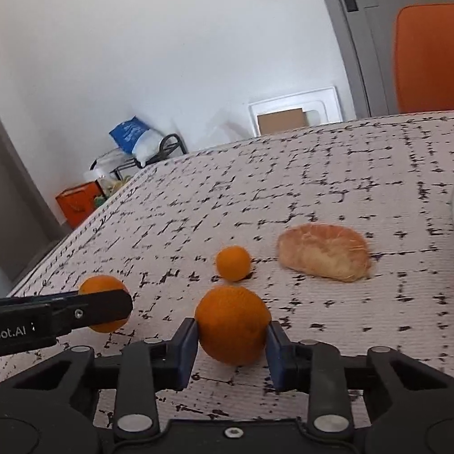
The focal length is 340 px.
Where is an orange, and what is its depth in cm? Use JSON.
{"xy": [233, 317], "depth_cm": 13.2}
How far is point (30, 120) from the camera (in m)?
2.15
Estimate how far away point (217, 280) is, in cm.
24.3
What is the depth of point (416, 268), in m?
0.18
